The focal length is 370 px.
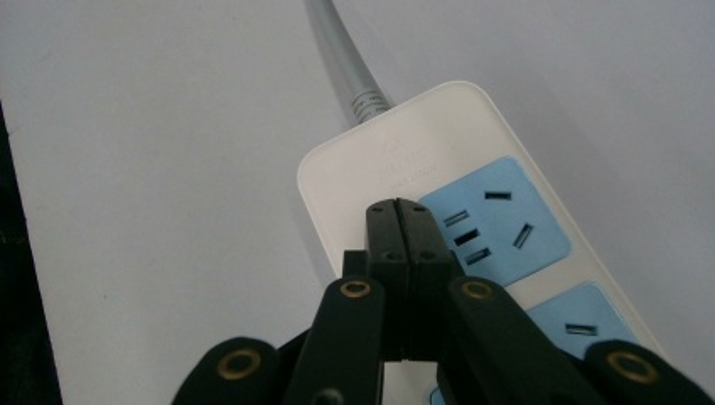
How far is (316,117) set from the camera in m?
0.160

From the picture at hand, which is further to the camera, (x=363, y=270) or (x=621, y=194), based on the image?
(x=621, y=194)

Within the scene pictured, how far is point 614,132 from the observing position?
5.33 inches

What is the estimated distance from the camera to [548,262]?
10.0 cm

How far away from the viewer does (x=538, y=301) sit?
3.87 inches

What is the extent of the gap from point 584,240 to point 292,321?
0.333ft

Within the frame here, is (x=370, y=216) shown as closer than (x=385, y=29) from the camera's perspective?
Yes

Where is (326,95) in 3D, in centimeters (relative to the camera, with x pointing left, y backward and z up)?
(1.4, -16.2, 4.7)

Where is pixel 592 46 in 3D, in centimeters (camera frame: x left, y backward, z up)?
(-9.4, -14.6, 6.2)

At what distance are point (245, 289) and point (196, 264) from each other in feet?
0.083

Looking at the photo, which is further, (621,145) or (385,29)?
(385,29)

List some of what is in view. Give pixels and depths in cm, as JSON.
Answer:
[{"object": "strip", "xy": [405, 152], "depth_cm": 11.8}]

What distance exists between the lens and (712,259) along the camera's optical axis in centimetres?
11.9

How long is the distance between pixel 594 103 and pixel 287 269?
0.442 feet

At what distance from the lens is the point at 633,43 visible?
0.469 ft

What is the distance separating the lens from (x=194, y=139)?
16.9 centimetres

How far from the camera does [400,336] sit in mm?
76

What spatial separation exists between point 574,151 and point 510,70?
4.2 cm
